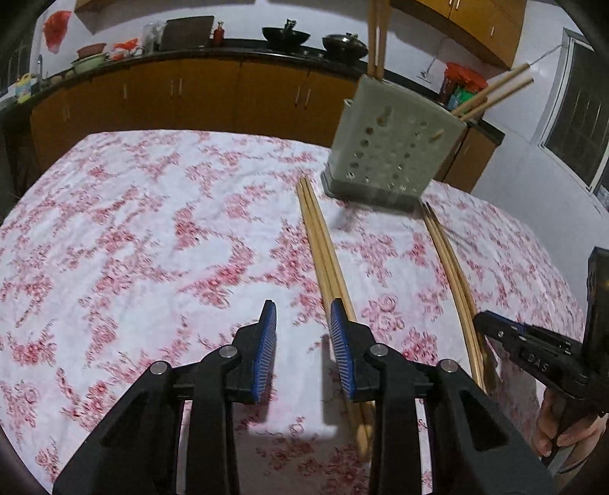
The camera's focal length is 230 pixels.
Camera-to-flowered tablecloth at column 133, row 248 range?
From the lens, the flowered tablecloth at column 133, row 248 is about 15.8 cm away.
Is the camera more than 60 cm away from the pale green perforated holder at column 392, row 152?
No
Need depth of point column 236, row 173 from the camera.
The depth of point column 236, row 173 is 26.1 cm.
